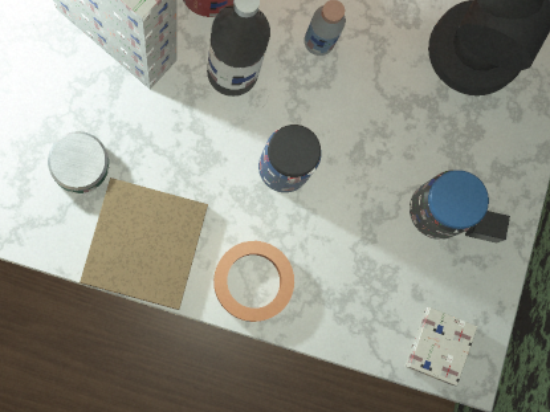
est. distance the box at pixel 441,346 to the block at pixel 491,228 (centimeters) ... 18
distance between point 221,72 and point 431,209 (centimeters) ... 34
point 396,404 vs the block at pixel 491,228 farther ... point 396,404
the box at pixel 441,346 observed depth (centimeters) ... 138
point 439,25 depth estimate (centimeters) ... 144
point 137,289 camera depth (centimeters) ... 136
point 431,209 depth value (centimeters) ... 133
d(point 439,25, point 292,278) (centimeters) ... 43
